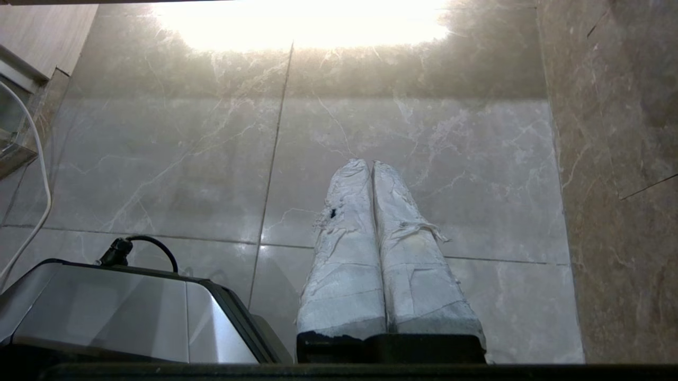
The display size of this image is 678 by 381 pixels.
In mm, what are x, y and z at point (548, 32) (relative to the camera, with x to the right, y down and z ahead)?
(439, -341, 717)

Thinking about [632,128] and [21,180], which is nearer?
[632,128]

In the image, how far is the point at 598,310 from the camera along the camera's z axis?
0.50 metres

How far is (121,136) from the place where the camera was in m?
0.77

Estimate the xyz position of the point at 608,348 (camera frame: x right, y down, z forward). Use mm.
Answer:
(381, 223, 482)

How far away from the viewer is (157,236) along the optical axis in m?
0.68

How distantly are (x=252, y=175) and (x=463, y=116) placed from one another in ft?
1.48

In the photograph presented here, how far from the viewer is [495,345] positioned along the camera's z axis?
0.55 m

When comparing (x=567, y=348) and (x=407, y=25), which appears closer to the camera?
(x=567, y=348)

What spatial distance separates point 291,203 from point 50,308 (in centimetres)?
38.8

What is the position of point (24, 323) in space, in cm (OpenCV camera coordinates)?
(-37.6, 15.5, 40.0)

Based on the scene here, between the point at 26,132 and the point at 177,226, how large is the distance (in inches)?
17.00

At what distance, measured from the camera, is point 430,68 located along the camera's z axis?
2.477ft

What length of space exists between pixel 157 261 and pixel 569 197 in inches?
30.36

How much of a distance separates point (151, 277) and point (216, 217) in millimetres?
281

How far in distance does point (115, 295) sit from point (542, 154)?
2.393ft

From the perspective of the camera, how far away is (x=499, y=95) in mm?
714

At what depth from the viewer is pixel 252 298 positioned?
2.032ft

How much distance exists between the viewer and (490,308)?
56.8 cm

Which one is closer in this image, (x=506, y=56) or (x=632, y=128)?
(x=632, y=128)

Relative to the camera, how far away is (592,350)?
0.51 metres
